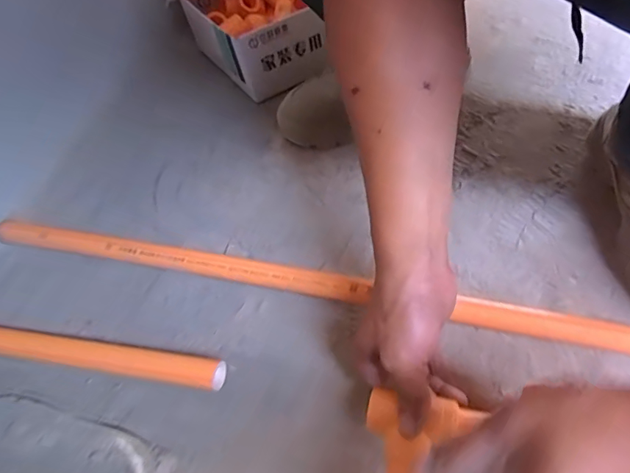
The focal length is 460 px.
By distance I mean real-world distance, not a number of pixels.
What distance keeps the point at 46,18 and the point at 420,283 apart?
0.569 meters

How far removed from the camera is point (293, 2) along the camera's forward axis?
0.679 metres

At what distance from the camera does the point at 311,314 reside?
1.527 feet

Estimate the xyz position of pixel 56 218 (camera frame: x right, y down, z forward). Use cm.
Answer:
(-29.3, -2.1, 56.5)

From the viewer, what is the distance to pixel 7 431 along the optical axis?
1.390ft

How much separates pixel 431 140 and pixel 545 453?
203mm

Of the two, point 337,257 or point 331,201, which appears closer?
point 337,257

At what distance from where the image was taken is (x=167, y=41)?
0.713m

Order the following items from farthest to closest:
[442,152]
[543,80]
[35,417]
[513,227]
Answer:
1. [543,80]
2. [513,227]
3. [35,417]
4. [442,152]

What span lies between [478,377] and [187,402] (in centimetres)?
26.5

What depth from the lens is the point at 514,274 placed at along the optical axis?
0.456 metres

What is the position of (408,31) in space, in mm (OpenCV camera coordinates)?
(63, -137, 298)

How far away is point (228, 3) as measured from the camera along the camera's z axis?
2.333ft

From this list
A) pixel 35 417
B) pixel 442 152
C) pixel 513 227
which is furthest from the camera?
pixel 513 227

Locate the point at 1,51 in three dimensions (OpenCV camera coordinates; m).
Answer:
(-0.343, -0.206, 0.546)

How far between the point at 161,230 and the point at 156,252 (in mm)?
43

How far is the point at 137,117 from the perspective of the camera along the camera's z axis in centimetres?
69.1

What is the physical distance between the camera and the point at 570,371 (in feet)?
1.283

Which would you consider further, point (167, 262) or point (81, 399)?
point (167, 262)

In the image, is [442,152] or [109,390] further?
[109,390]

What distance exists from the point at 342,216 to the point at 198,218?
167mm

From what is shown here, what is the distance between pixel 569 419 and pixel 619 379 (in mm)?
228

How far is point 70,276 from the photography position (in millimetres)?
541
